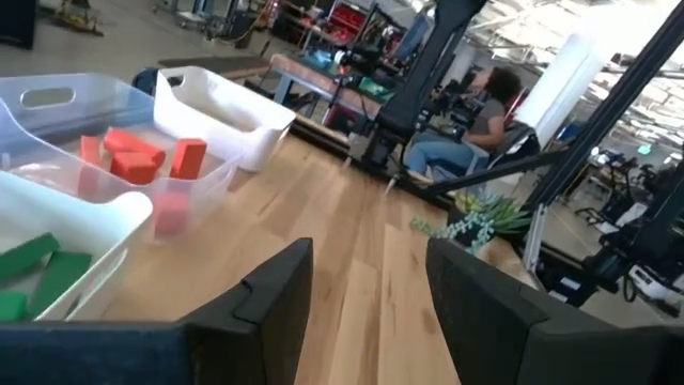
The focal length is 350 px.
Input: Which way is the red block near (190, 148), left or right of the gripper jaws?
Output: Left!
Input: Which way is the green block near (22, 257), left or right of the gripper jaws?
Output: Left!
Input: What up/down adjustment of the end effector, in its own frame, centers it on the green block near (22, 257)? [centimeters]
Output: The gripper should go 6.5 centimeters down.
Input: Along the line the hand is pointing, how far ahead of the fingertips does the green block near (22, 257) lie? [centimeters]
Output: Something like 10.9 centimeters.
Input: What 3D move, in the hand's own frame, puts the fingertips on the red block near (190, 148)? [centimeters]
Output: It's 18.5 centimeters left, 2.7 centimeters down and 28.8 centimeters forward.
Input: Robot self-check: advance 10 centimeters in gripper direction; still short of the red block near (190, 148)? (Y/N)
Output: Y
